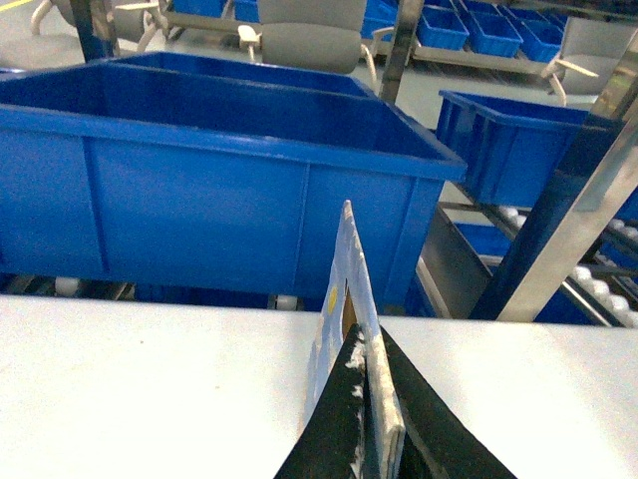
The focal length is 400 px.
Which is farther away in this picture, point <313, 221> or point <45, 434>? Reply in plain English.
Point <313, 221> is deeper.
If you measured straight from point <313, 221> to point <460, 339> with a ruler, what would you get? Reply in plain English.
Just about 170 mm.
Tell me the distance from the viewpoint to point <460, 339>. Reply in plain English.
It's roughly 351 mm from the lens.
